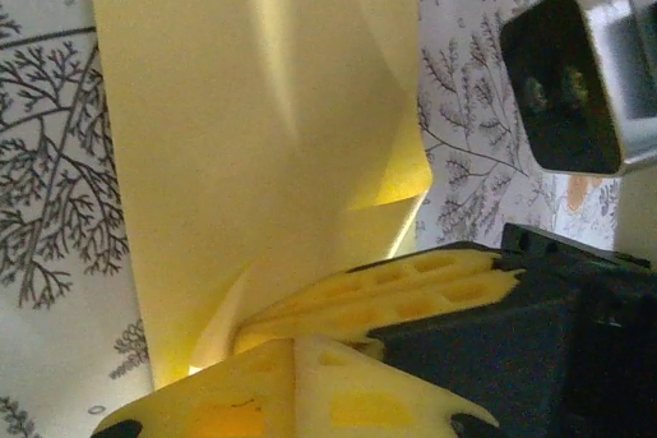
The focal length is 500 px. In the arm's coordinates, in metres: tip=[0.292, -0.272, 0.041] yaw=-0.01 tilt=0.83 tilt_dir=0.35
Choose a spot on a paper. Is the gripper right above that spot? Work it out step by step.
Paper: at (257, 90)
Going straight down, the gripper lands at: (215, 319)
Offset right in the picture ≈ 0.012 m
Offset up in the picture ≈ 0.050 m
Picture right, in the arm's axes = (cos(yaw), sin(yaw)) = (cos(-0.01), sin(-0.01)) = (1.000, -0.010)
Picture up, in the arm's axes = (-sin(yaw), cos(yaw)) = (0.010, 1.000)
Move = offset right × picture right + offset up × picture up = 0.012 × (1.000, -0.010) + 0.050 × (0.010, 1.000) = (0.013, 0.050) m
Goal = tip + move = (0.292, -0.272) + (0.013, 0.050) = (0.305, -0.222) m
Distance to move = √(0.013² + 0.050²) = 0.052 m
Lined up (within 0.02 m)? 0.052 ≥ 0.02, so no
